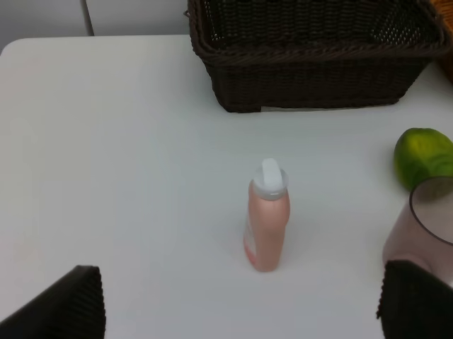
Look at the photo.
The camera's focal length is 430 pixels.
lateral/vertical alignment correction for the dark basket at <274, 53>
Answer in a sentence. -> Go 1.8in right and 0.5in up.
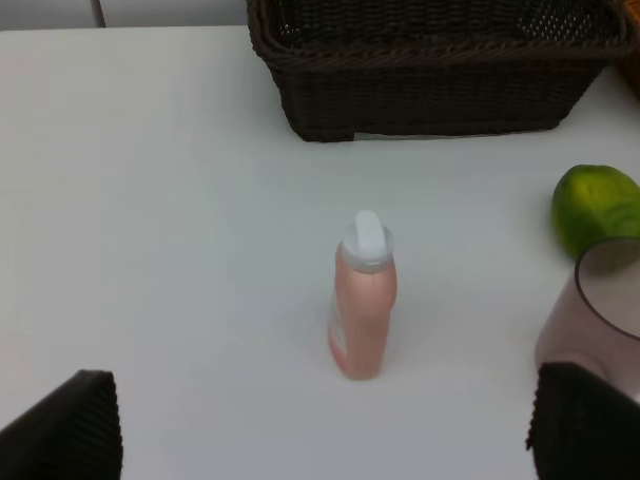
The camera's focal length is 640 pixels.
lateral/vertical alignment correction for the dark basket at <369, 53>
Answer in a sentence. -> Go 1.6in right and 0.5in up.
